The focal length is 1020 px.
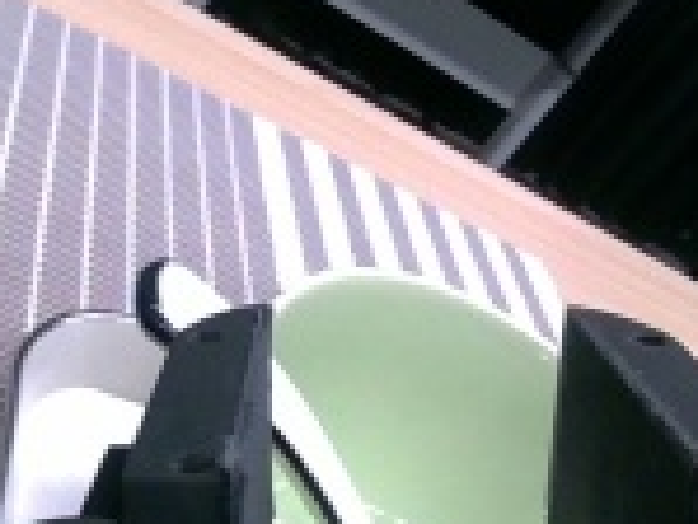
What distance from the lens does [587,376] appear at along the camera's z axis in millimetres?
98

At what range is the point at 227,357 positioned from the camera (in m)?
0.092

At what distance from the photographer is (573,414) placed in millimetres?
104

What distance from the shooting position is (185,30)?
42.1cm

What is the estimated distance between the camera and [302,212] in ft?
1.185

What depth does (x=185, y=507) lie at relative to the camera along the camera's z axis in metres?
0.072

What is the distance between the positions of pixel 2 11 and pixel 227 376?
28.9cm

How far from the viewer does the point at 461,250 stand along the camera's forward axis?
42.0cm

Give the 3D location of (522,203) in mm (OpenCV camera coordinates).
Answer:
(85, -28, 507)

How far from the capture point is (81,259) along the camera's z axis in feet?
0.880

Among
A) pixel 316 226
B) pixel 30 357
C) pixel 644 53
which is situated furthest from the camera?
pixel 644 53

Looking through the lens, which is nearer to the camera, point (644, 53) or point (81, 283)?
point (81, 283)

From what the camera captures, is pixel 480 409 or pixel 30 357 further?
pixel 480 409

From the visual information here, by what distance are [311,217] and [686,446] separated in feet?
0.949

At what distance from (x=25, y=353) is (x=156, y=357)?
41 millimetres

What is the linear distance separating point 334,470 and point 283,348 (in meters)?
0.035

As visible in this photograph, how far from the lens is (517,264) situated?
0.446 metres

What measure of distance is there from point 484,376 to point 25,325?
0.107 metres

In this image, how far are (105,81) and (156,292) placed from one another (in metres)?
0.235

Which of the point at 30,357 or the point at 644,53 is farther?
the point at 644,53

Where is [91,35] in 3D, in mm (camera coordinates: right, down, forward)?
(-92, -81, 368)

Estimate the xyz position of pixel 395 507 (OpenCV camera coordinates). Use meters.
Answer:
(0.010, 0.054, 0.222)

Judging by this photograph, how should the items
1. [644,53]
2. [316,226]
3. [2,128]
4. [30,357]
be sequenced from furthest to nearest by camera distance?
[644,53] > [316,226] > [2,128] > [30,357]
